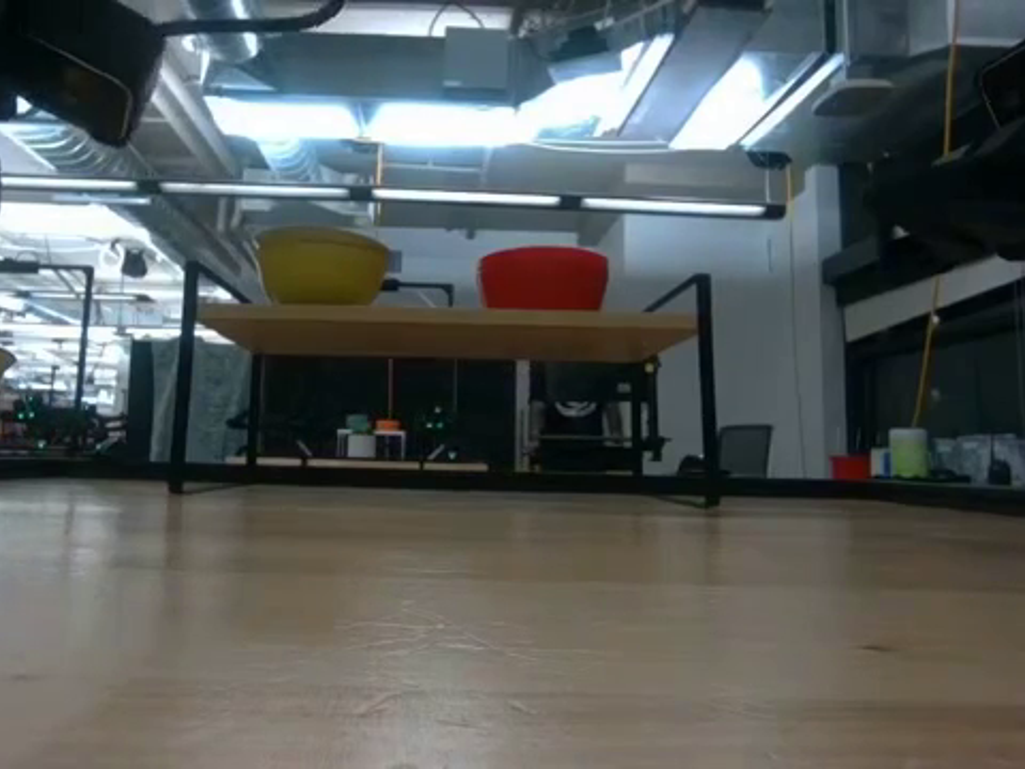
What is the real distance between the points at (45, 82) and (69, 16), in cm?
3.1
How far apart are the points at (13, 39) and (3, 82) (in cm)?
3.1
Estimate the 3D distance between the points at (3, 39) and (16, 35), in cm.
0.7
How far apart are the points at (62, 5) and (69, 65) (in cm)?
2.0
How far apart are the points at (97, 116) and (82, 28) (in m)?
0.038
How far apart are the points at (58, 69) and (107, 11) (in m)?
0.028
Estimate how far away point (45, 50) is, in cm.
25.3
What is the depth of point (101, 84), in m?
0.263
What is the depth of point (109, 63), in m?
0.255
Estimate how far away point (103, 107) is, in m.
0.276
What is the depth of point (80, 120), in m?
0.288
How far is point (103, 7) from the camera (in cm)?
25.8
